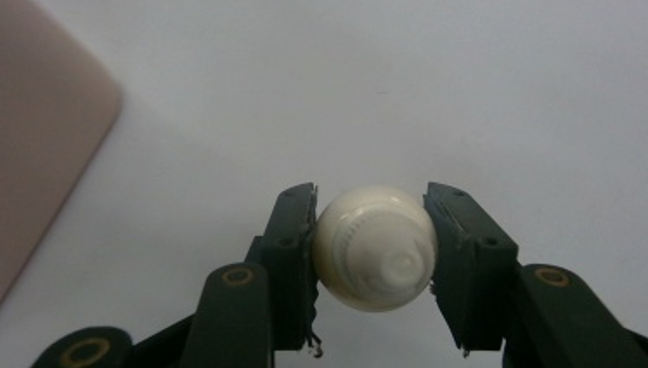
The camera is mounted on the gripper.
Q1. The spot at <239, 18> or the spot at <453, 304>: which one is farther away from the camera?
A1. the spot at <239, 18>

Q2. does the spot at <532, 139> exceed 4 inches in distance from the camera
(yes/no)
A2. yes

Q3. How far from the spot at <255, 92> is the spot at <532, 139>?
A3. 5.7 inches

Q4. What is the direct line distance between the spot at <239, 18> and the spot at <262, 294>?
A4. 6.9 inches

